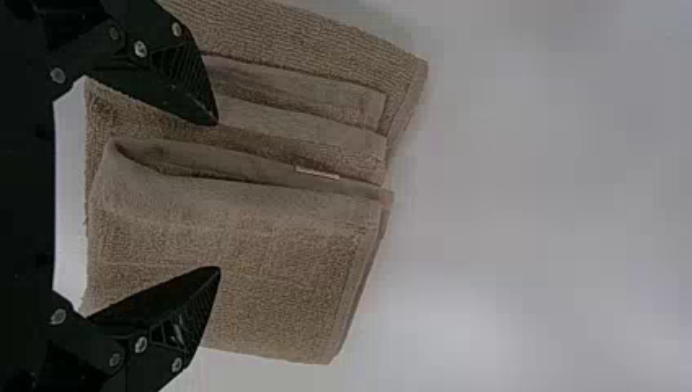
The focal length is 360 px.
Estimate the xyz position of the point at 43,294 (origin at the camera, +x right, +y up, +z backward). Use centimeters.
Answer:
(-8.5, -2.8, -9.7)

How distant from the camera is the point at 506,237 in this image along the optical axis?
0.29 metres

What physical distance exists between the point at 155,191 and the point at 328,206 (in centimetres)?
9.9

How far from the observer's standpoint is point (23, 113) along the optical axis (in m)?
0.10

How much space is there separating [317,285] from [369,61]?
0.14m

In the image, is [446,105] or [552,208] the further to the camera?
[552,208]

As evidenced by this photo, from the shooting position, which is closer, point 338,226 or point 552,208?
point 338,226

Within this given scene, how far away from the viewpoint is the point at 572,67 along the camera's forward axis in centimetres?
24.2

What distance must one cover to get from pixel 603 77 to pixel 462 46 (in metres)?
0.11

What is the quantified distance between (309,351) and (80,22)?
8.64 inches

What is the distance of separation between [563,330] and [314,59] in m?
0.33

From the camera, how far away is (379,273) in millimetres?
285

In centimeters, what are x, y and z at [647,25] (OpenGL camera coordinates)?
(20.0, 11.4, -23.8)

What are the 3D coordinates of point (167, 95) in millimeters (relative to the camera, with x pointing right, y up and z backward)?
(-81, 44, -155)

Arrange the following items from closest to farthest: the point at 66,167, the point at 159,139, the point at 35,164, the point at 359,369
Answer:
the point at 35,164 < the point at 159,139 < the point at 66,167 < the point at 359,369

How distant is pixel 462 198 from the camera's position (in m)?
0.27

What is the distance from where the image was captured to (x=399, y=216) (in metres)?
0.27

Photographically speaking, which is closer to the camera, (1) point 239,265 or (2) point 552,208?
(1) point 239,265

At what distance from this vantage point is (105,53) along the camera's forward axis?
0.12 meters

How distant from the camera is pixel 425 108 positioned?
0.792 ft

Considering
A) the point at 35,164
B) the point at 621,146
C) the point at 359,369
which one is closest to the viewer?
the point at 35,164

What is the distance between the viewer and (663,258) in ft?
1.02

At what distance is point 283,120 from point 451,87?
11.5 cm
